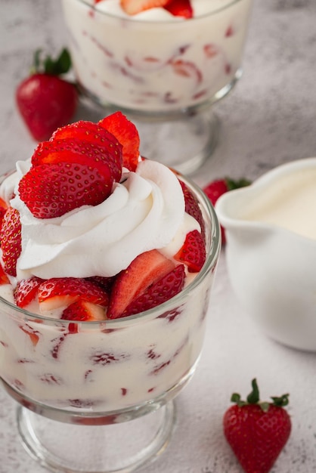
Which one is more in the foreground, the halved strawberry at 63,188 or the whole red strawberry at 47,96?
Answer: the halved strawberry
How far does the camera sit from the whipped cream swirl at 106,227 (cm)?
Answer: Depth: 42.1 centimetres.
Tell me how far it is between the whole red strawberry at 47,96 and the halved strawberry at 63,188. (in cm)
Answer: Just about 23.2 centimetres.
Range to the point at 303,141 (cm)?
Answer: 65.3 centimetres from the camera.
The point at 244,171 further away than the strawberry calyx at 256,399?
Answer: yes
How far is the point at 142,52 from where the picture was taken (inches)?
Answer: Estimated at 22.4 inches.
